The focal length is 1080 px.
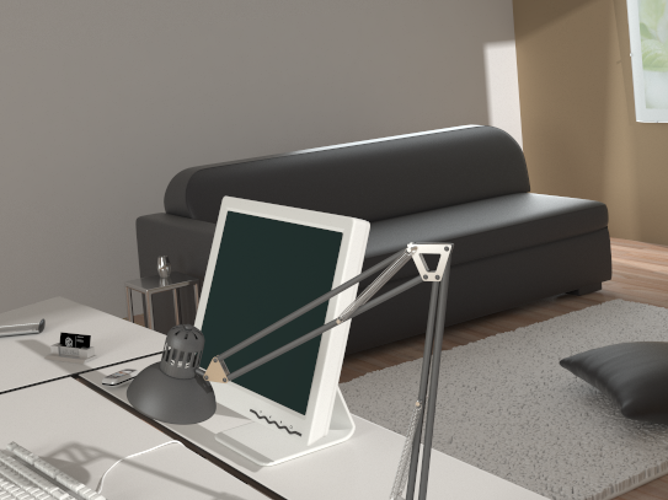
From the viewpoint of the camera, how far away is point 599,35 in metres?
6.66

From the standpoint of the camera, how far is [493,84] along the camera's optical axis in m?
7.21

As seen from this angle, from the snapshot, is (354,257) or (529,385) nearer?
(354,257)

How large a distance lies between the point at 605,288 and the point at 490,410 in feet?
6.33

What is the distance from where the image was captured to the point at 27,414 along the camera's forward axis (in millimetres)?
2339

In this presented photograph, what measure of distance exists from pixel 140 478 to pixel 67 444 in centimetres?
26

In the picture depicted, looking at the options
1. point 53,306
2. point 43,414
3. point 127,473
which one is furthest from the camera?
point 53,306

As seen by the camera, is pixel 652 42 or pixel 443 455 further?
pixel 652 42

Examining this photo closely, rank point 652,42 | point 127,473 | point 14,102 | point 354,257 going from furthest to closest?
point 652,42 → point 14,102 → point 127,473 → point 354,257

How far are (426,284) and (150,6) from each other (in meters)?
2.18

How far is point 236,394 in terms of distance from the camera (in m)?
2.04

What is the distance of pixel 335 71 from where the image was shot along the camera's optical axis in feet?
21.3

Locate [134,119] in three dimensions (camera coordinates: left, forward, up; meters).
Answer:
(1.08, 5.79, 0.70)

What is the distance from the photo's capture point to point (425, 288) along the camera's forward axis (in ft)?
16.3

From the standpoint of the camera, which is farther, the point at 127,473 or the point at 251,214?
the point at 251,214

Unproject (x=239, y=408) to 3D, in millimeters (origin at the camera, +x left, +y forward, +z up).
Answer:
(173, 2030, -284)

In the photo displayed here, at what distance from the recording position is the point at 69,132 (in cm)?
559

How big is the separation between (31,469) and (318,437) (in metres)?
0.53

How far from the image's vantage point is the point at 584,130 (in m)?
6.93

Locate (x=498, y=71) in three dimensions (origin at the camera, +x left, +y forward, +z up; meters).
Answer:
(-1.11, 7.22, 1.20)

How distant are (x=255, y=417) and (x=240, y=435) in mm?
137

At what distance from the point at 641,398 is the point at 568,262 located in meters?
1.85

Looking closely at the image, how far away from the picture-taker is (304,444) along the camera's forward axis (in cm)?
185
